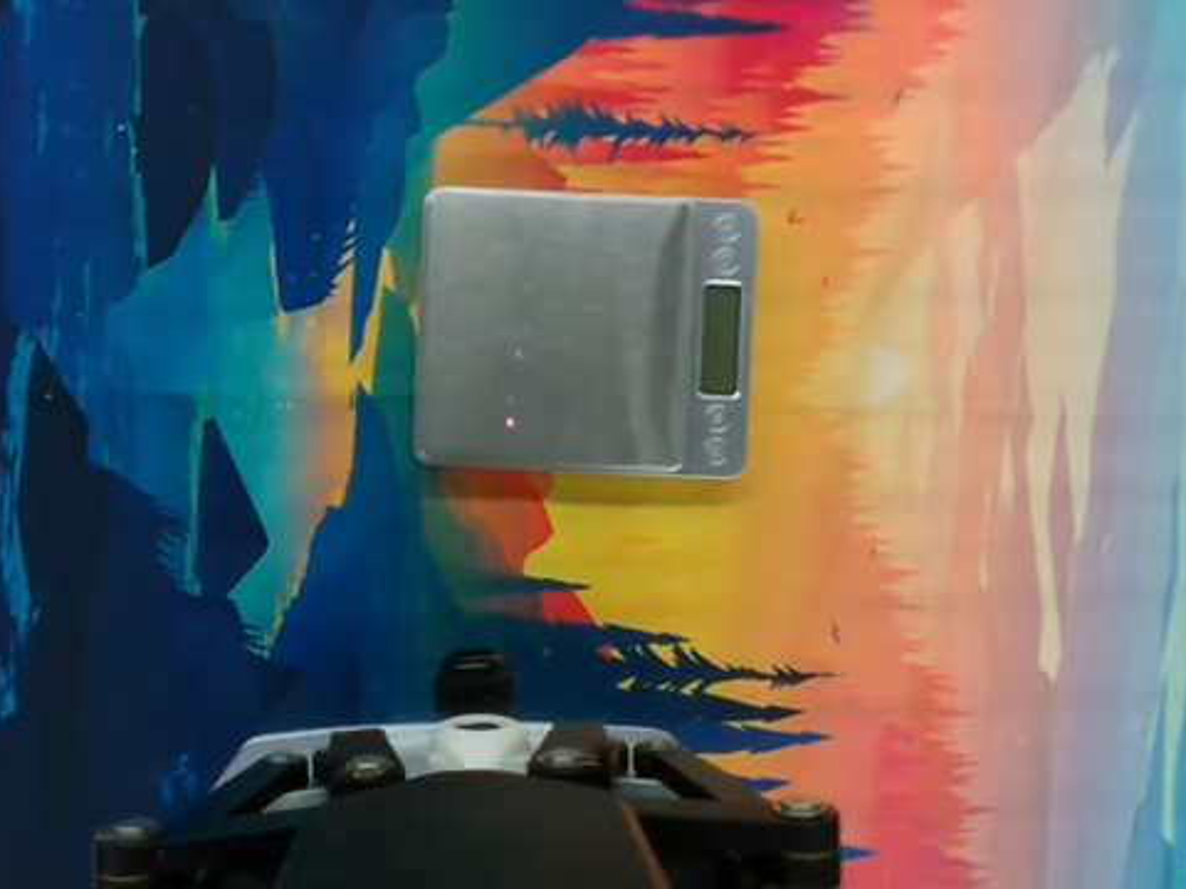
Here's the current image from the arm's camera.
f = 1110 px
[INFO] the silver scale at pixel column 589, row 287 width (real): 11.5 cm.
